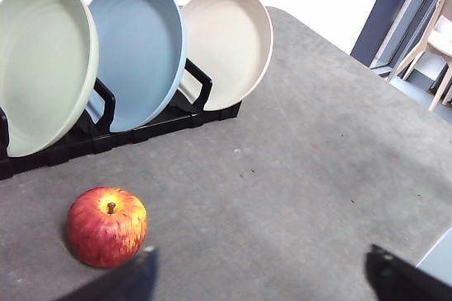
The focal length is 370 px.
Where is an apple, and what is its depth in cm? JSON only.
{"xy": [106, 225], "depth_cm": 34.7}
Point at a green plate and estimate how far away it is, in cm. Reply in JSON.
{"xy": [39, 67], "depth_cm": 43.4}
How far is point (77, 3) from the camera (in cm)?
40.0
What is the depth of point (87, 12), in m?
0.387
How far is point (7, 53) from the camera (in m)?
0.450
